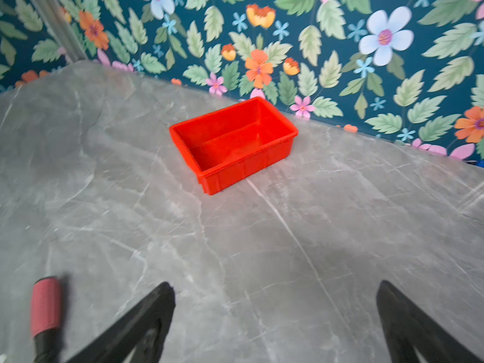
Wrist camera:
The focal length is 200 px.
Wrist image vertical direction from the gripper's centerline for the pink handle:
down
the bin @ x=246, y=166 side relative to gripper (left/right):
left
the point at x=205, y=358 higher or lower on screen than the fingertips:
lower
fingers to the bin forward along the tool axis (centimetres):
26.3
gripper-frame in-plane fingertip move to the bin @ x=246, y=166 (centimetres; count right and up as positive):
(-3.2, -5.3)
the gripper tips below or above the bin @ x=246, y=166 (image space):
below
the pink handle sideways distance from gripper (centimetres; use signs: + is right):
-24.5
